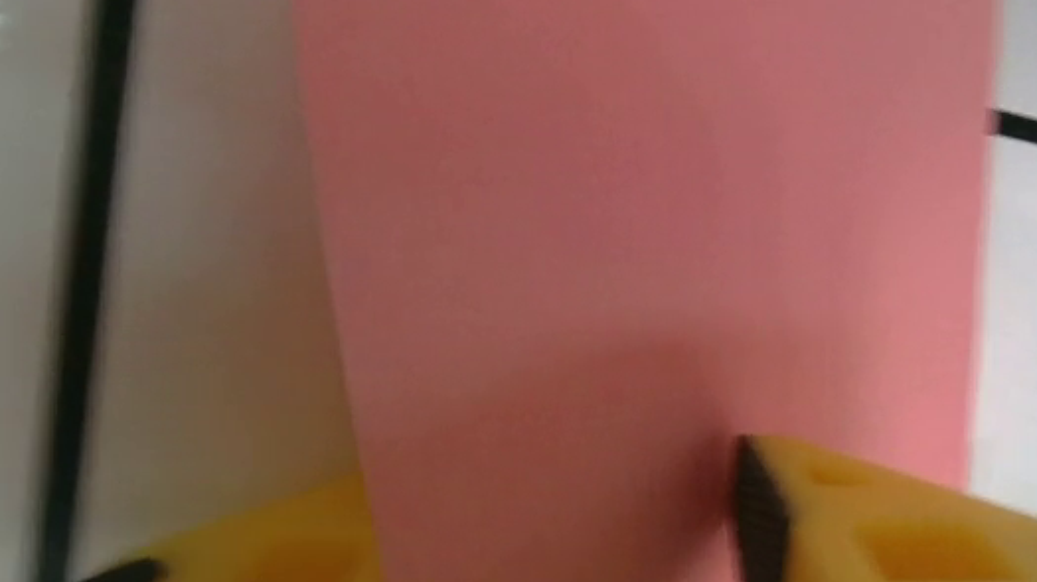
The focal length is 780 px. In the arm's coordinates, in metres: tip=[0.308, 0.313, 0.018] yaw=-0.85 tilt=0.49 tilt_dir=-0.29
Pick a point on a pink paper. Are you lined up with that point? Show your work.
Pink paper: at (646, 148)
Spot straight below the gripper: (609, 479)
Error right in the image ≈ 0.004 m
Error up in the image ≈ 0.040 m
Image right, in the arm's axes = (cos(yaw), sin(yaw)) = (cos(-0.85), sin(-0.85)) = (0.660, -0.751)
Image up, in the arm's axes = (-sin(yaw), cos(yaw)) = (0.751, 0.660)
Move = error right * image right + error up * image up = 0.004 * (0.660, -0.751) + 0.040 * (0.751, 0.660) = (0.033, 0.023) m
New position = tip + move = (0.308, 0.313) + (0.033, 0.023) = (0.341, 0.336) m
Distance to move = sqrt(0.033^2 + 0.023^2) = 0.040 m
Lined up (within 0.02 m)? 0.040 >= 0.02, so no
